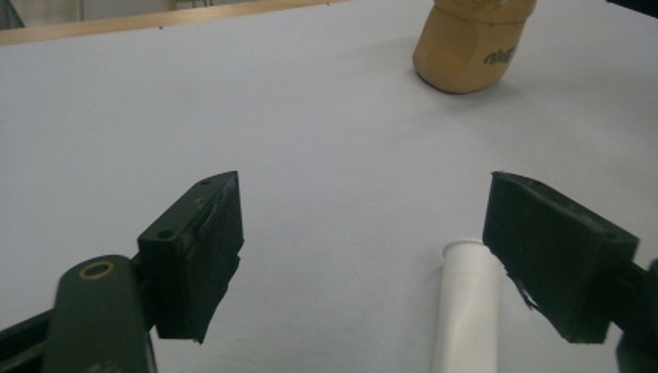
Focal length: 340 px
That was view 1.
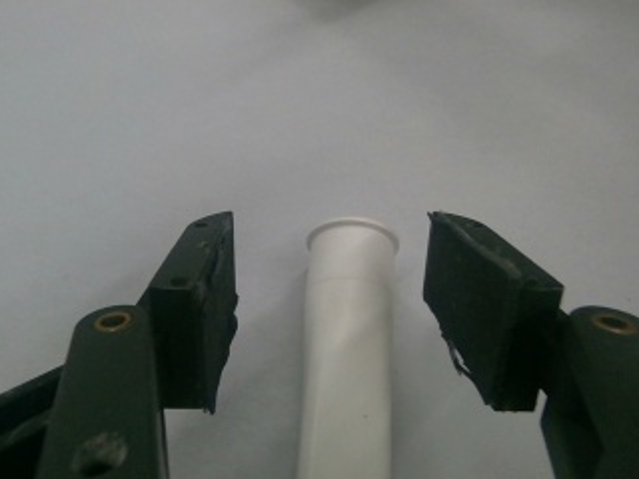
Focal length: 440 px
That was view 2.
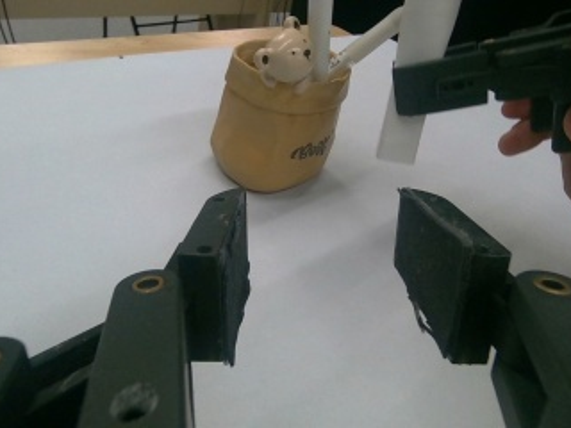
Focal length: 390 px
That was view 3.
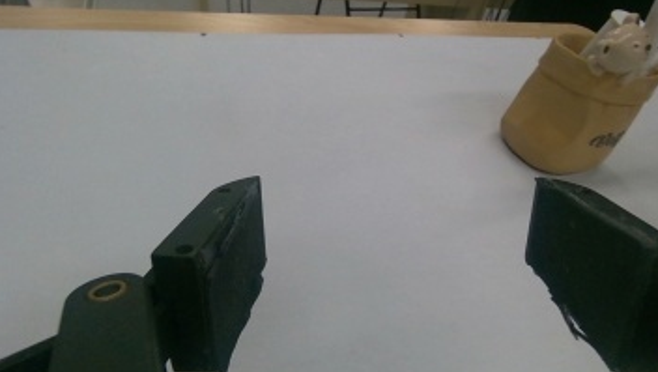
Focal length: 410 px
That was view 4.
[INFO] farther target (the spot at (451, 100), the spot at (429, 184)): The spot at (451, 100)
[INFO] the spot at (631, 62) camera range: 21.8cm
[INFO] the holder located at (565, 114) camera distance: 25.4cm
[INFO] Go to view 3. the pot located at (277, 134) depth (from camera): 22.9cm
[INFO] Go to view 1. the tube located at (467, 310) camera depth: 13.3cm
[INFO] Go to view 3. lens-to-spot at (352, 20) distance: 131.6cm
